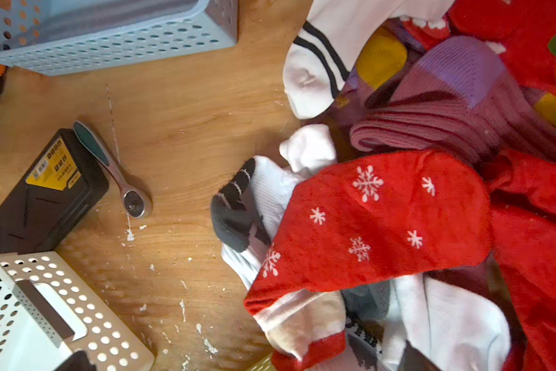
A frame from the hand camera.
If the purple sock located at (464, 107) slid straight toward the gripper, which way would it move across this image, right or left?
left
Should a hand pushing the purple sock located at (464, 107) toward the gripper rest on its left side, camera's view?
no
